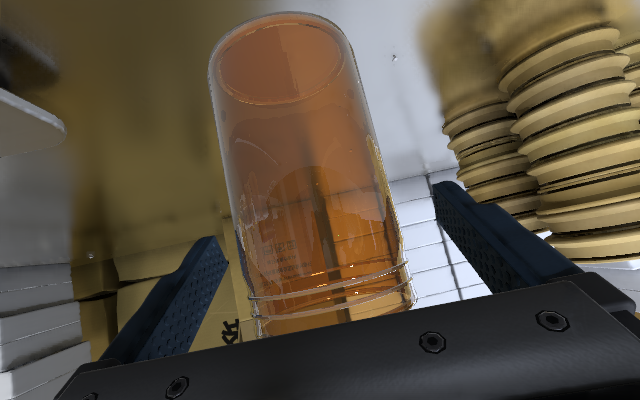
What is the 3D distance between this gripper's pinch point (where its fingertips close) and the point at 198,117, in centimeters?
10.3

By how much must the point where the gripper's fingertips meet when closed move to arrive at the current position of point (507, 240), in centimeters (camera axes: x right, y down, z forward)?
(5.6, -0.1, -6.1)

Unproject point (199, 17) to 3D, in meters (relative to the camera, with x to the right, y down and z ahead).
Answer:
(-0.045, -0.068, 0.110)

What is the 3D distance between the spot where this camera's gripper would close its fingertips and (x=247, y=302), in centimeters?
42.4

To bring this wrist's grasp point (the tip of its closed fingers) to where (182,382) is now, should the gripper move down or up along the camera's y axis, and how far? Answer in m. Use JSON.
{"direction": "down", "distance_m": 0.023}

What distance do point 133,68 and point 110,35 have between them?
0.020m

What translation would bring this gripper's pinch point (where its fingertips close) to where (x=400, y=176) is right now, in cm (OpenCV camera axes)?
(14.4, -5.6, 38.7)

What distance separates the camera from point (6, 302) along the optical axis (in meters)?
0.533

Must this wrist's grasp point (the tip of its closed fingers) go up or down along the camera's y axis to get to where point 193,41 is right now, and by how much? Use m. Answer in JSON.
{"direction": "up", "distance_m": 0.078}

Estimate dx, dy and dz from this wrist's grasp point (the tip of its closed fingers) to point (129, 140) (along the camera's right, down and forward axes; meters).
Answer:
(-0.123, -0.051, 0.036)

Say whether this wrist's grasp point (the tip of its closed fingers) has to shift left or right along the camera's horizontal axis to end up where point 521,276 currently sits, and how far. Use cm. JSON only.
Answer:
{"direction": "right", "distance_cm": 5.2}

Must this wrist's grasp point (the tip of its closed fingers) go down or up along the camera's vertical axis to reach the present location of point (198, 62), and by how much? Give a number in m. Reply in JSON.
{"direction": "up", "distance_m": 0.075}

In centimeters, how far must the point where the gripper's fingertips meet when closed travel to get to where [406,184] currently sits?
44.8

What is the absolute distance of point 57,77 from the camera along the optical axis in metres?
0.123

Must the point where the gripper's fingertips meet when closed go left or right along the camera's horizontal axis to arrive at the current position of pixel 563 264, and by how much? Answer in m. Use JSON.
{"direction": "right", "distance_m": 0.062}

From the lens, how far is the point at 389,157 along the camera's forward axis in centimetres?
38.3

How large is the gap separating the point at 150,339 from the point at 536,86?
252 mm

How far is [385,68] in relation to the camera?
0.173 meters

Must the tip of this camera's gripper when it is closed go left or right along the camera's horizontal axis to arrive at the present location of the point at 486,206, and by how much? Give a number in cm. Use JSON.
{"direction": "right", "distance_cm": 6.0}

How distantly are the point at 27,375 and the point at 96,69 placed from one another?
670mm
